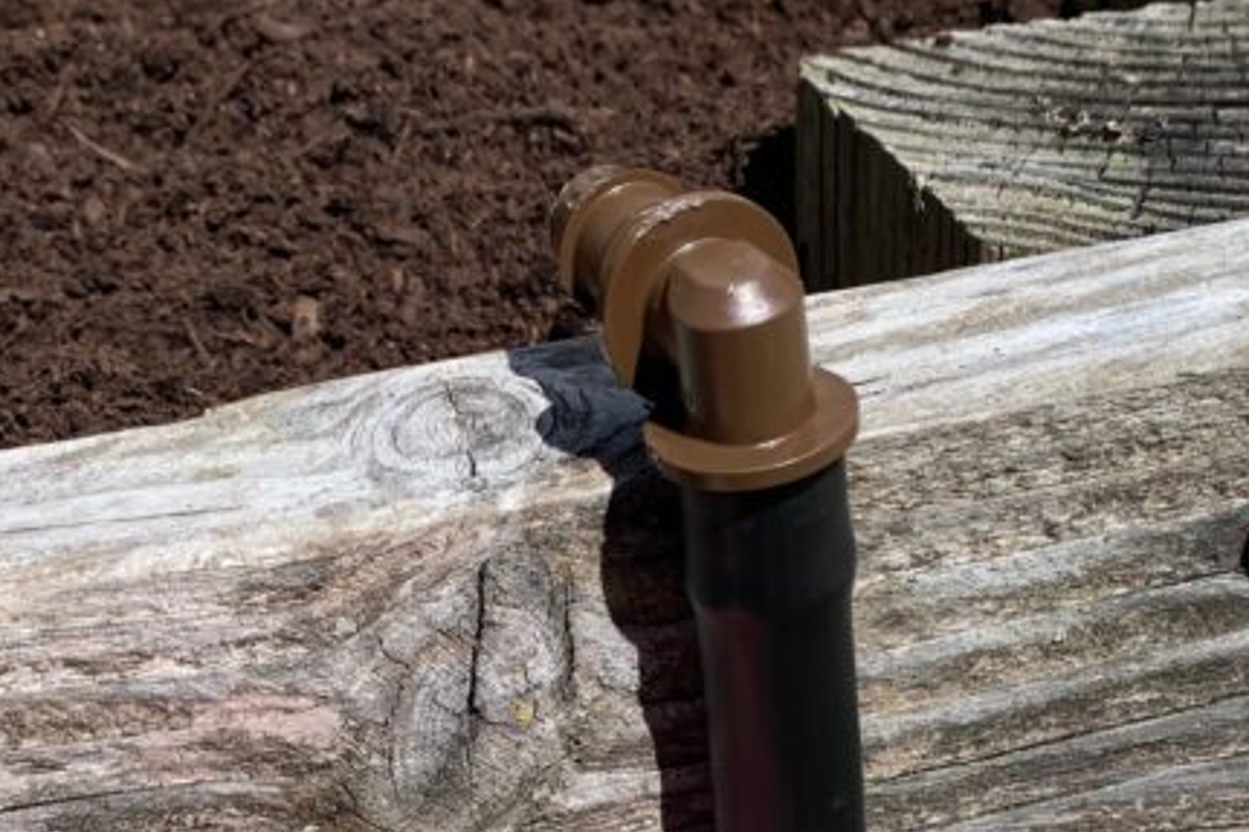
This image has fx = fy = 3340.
What depth does the camera see the brown elbow fitting seen at (702,326) at, in meters? 0.498 m.
So how long's the brown elbow fitting seen at (702,326), in meters? I'd put the brown elbow fitting seen at (702,326) at 0.056 m.
